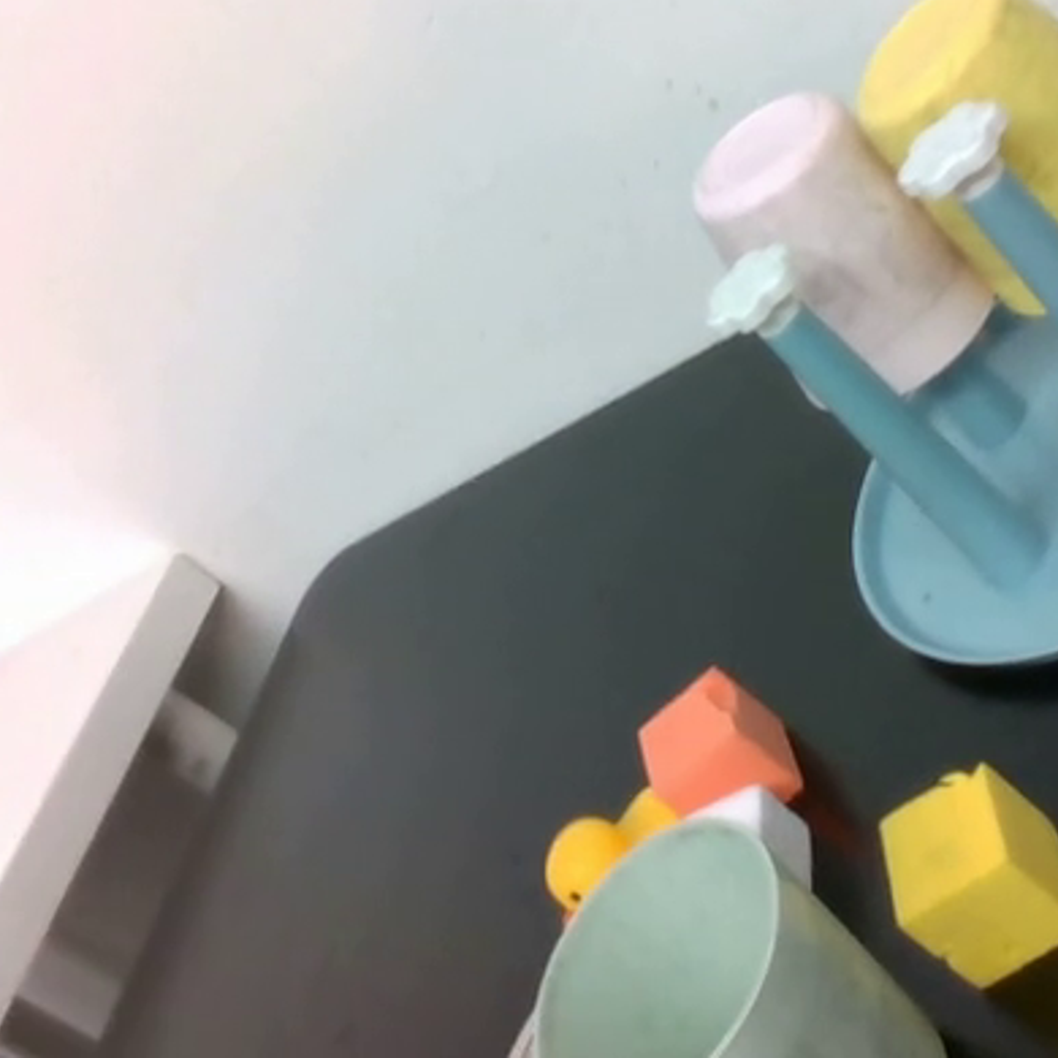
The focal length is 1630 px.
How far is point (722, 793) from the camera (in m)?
0.51
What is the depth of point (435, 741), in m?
0.70
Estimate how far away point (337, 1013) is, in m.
0.62
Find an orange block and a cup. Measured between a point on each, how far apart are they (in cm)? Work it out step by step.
Orange block: at (714, 744), depth ≈ 50.7 cm
Cup: at (698, 956), depth ≈ 41.3 cm
Offset across the image ≈ 3.5 cm
Depth offset = 50.7 − 41.3 = 9.4 cm
Total distance = √(offset across the image² + depth offset²) = √(3.5² + 9.4²) = 10.0 cm
